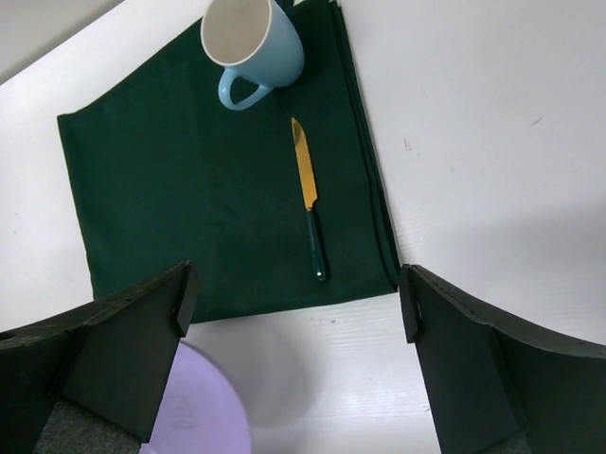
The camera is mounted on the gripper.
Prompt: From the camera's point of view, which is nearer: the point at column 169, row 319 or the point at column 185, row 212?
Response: Going with the point at column 169, row 319.

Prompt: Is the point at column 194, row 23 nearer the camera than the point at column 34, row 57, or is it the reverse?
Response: The point at column 194, row 23 sits closer.

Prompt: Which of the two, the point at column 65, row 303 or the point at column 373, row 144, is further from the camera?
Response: That would be the point at column 65, row 303.

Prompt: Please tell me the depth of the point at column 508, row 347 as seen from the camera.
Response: The depth is 7.2 centimeters.

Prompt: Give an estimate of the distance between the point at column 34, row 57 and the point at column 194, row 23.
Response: 36.1 centimeters or so.

